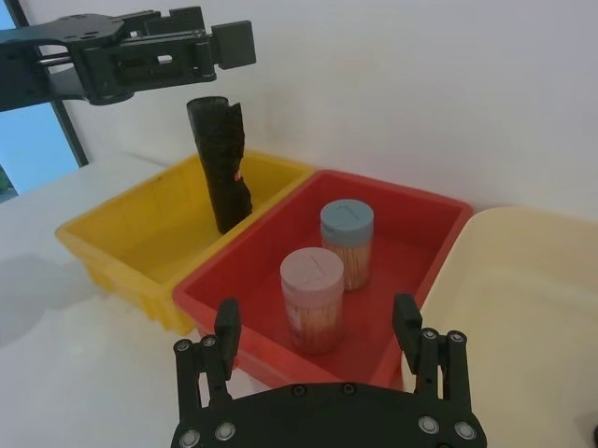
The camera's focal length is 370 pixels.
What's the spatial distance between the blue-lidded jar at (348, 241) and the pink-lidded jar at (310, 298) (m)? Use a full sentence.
Taking depth into account, the blue-lidded jar at (348, 241) and the pink-lidded jar at (310, 298) are 0.081 m apart.
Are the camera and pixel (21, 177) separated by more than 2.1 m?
no
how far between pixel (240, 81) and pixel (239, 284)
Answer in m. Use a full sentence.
The actual distance between pixel (240, 81) and pixel (239, 284) is close to 0.288 m.
